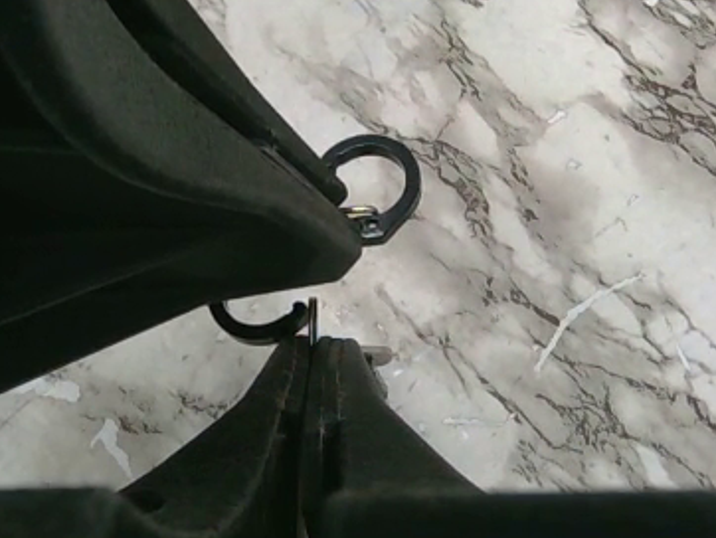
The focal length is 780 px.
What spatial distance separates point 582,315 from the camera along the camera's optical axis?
0.23 metres

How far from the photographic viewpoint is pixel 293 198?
0.391 ft

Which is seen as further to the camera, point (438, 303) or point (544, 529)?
point (438, 303)

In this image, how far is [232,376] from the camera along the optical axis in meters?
0.23

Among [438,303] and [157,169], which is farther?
[438,303]

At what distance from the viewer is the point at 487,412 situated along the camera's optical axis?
22.0 cm

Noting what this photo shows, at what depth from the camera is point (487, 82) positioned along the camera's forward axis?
252 millimetres

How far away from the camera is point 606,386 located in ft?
0.72

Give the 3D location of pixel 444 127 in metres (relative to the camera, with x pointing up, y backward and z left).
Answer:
(0.045, -0.248, -0.027)

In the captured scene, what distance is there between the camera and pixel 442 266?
234mm

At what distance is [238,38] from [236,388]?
0.12 m

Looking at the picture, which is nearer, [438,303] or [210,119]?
[210,119]

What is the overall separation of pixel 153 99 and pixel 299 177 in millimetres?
46

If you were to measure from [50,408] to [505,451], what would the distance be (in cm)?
13.3

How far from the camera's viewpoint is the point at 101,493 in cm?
3.5

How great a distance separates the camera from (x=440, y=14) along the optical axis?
0.26 meters

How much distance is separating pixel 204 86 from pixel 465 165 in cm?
15.0

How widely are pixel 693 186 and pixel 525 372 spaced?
0.08m

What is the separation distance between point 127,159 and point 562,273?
17.6cm

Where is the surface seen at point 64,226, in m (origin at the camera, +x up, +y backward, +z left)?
(0.006, -0.105, 0.040)

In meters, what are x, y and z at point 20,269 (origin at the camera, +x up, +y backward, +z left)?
(0.000, -0.103, 0.045)

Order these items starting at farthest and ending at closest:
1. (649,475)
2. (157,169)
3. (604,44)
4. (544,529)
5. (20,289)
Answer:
(604,44) → (649,475) → (20,289) → (157,169) → (544,529)

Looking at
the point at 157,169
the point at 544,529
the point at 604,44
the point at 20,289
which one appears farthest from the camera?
the point at 604,44
